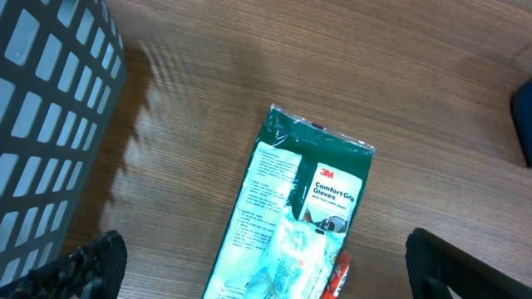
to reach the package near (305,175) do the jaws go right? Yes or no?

yes

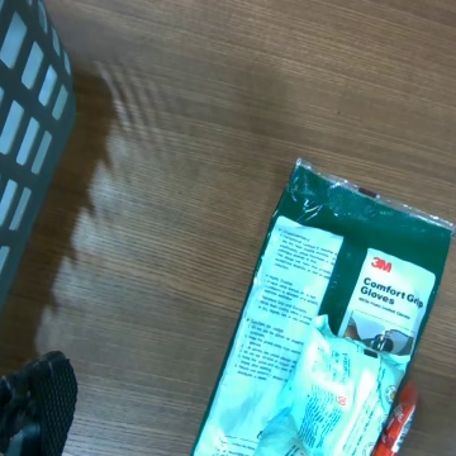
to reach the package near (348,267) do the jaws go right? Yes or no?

yes

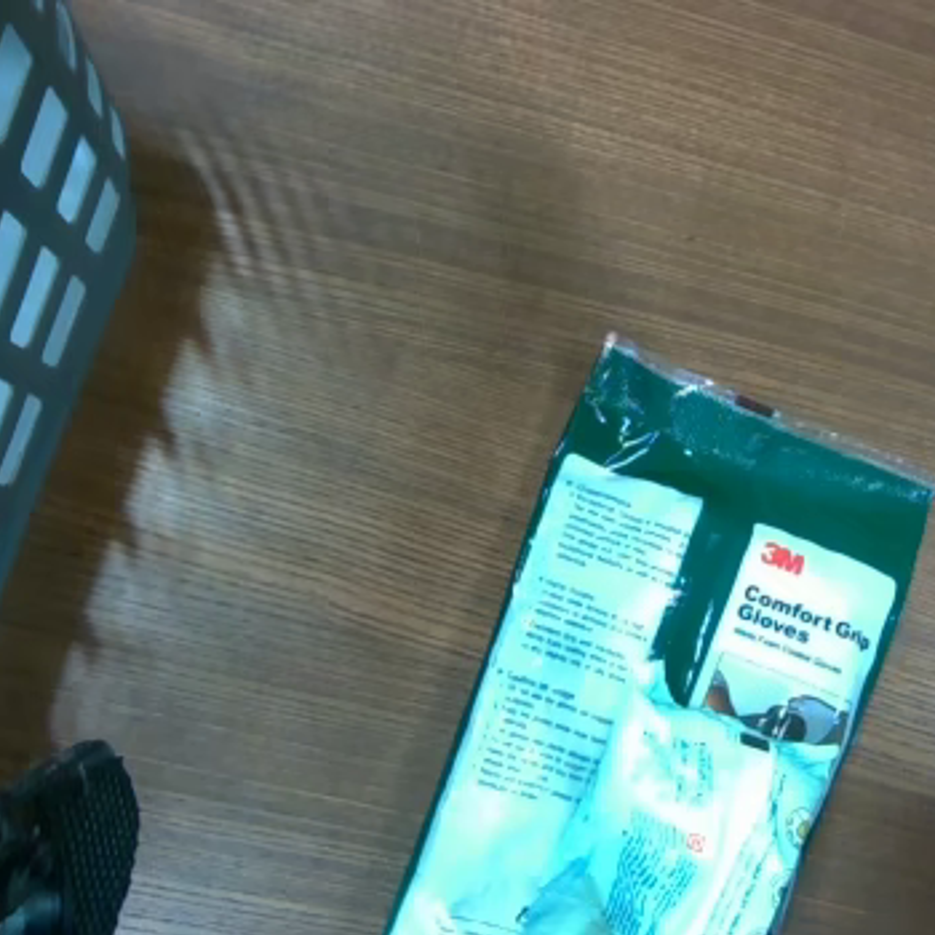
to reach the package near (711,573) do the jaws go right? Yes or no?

yes

